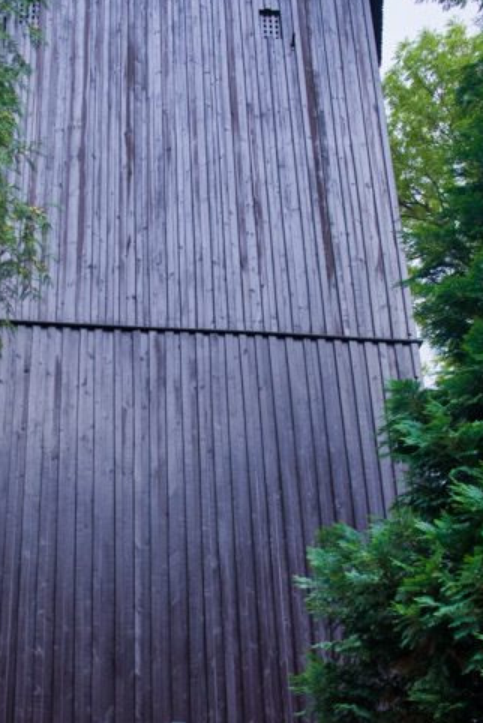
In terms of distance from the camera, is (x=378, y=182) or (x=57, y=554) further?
(x=378, y=182)

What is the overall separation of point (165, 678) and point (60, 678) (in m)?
0.88

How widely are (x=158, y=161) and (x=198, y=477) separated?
3.61 metres

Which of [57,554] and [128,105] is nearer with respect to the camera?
[57,554]

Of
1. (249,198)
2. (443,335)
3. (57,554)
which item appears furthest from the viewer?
(249,198)

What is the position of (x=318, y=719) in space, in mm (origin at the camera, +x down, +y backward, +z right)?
(2008, -5340, 437)

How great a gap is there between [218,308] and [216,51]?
10.8ft

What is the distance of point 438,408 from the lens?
530 cm

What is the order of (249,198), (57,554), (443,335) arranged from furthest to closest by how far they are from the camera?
(249,198), (57,554), (443,335)

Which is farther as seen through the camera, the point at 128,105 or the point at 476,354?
the point at 128,105

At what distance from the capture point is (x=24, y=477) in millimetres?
8539

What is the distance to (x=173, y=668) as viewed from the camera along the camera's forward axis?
7.97 m

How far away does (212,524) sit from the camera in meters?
8.65

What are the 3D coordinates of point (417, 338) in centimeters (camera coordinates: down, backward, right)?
(-21, -983, 173)

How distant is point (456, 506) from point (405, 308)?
5.17 m

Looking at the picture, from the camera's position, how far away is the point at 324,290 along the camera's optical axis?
10048mm

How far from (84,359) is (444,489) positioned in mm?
4655

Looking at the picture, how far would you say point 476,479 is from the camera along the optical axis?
5166 millimetres

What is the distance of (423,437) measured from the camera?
5275 millimetres

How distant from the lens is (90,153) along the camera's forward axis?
1040 centimetres

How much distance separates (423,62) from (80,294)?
337 inches

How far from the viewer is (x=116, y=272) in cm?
974

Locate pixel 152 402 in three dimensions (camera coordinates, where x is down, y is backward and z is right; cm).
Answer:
(39, -911, -84)
